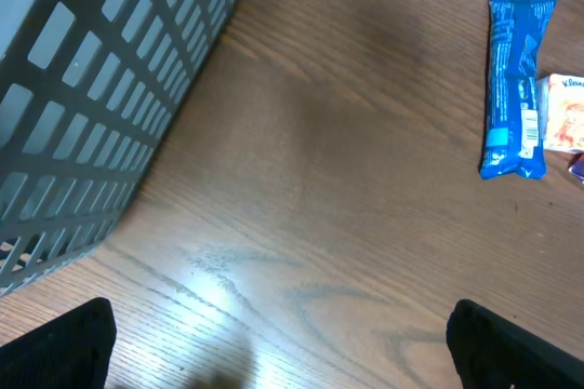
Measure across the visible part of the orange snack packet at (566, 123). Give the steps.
Actual span ≈ 7.7 cm
Edges: (565, 151), (568, 75)
Span in the image = √((568 − 565)² + (151 − 75)²) = 76 px
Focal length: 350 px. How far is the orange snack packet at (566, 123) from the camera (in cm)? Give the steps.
Depth = focal length × actual span ÷ span in the image = 350 × 7.7 ÷ 76 = 35.5 cm
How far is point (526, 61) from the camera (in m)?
0.355
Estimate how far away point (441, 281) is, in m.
0.369
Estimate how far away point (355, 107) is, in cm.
37.4
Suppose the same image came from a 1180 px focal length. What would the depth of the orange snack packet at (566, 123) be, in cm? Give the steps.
Depth = focal length × actual span ÷ span in the image = 1180 × 7.7 ÷ 76 = 119.6 cm
